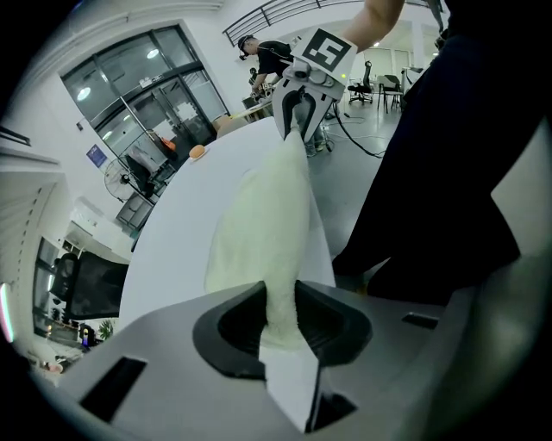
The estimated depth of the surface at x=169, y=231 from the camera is 31.4 centimetres.
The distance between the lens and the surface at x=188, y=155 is 300.1 centimetres.
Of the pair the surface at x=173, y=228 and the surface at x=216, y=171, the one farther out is the surface at x=216, y=171.
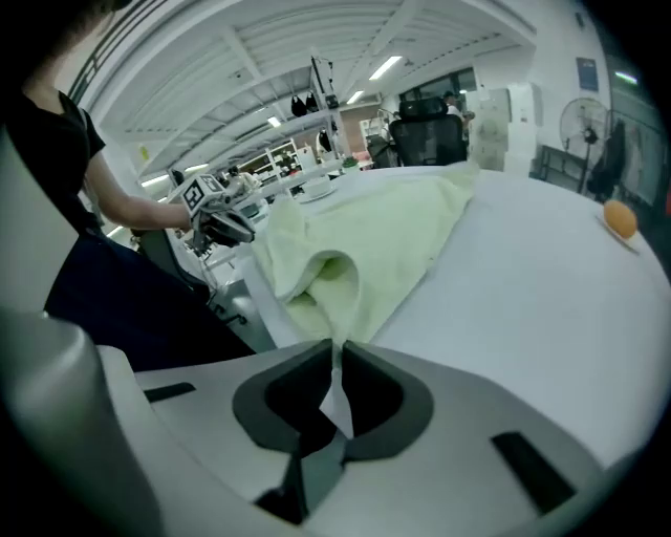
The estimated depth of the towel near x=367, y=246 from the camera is 20.1 centimetres.
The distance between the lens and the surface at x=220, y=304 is 146.3 centimetres.
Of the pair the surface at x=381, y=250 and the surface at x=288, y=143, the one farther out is the surface at x=288, y=143.
